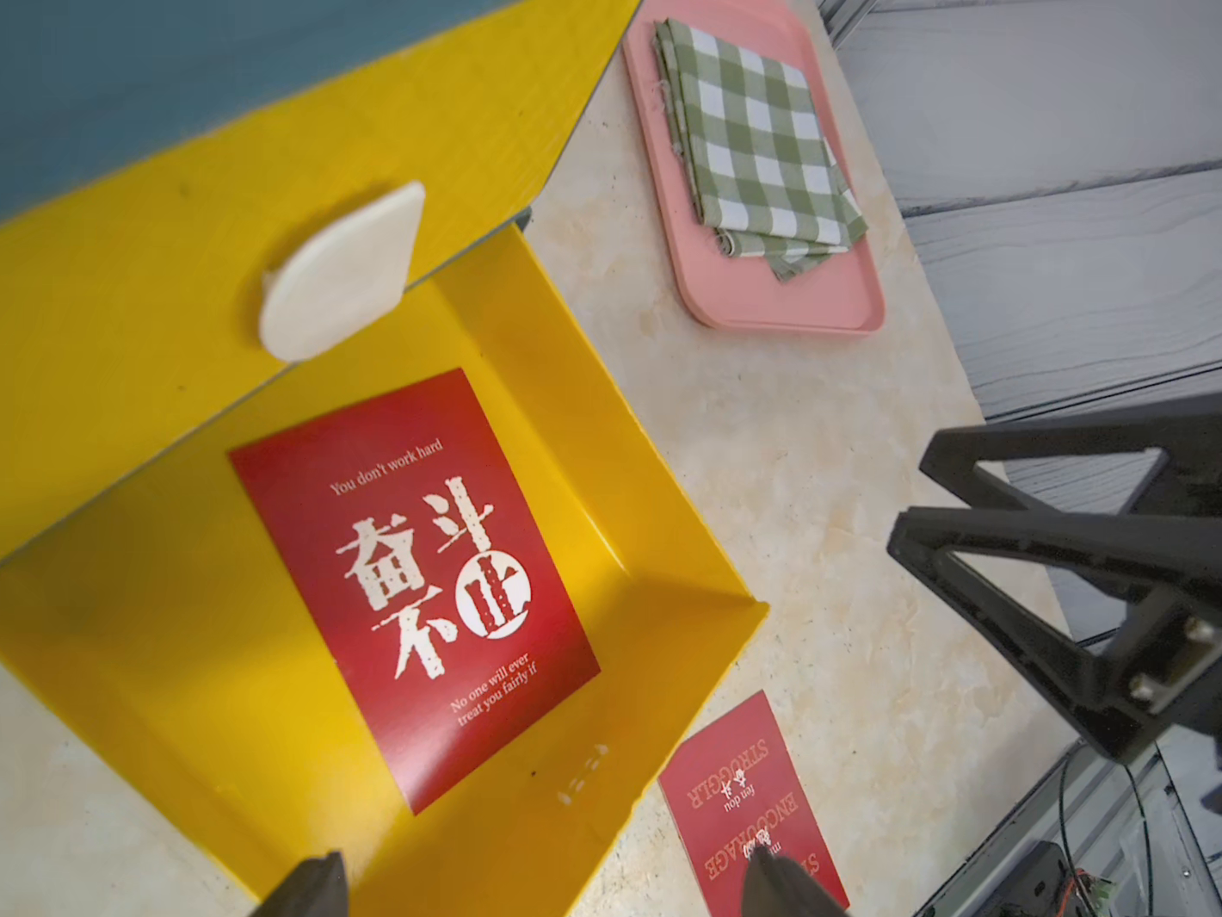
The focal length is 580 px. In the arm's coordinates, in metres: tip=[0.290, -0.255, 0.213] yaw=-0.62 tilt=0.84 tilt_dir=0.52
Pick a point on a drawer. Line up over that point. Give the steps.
Drawer: at (145, 615)
Going straight down, the gripper lands at: (378, 787)
Offset right in the picture ≈ -0.080 m
Offset up in the picture ≈ 0.053 m
Picture right, in the arm's axes = (cos(yaw), sin(yaw)) = (cos(-0.62), sin(-0.62)) = (0.814, -0.581)
Picture up, in the arm's axes = (-sin(yaw), cos(yaw)) = (0.581, 0.814)
Move = offset right × picture right + offset up × picture up = -0.080 × (0.814, -0.581) + 0.053 × (0.581, 0.814) = (-0.034, 0.090) m
New position = tip + move = (0.290, -0.255) + (-0.034, 0.090) = (0.256, -0.165) m
Length of the move = √((-0.034)² + 0.090²) = 0.096 m
Lined up before moving (within 0.02 m)? 0.096 ≥ 0.02, so no
